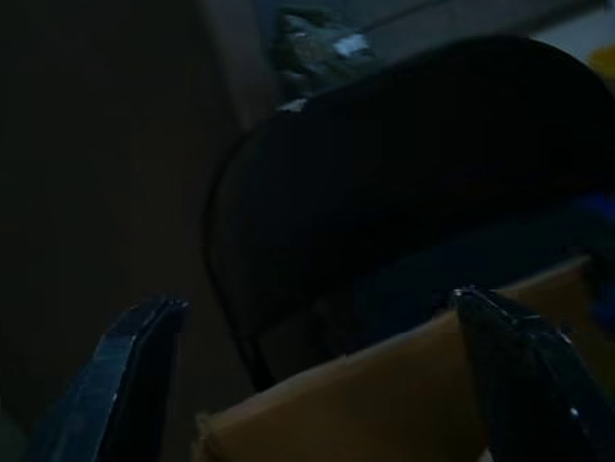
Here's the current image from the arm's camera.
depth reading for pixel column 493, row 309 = 9.7 centimeters
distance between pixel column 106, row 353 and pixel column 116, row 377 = 0.7 centimeters
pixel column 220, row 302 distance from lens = 52.3 centimeters
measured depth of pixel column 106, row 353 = 7.9 centimeters
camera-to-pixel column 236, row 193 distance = 51.8 centimeters
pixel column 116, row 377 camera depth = 7.4 centimeters
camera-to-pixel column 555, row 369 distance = 7.9 centimeters
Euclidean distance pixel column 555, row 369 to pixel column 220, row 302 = 46.2 centimeters
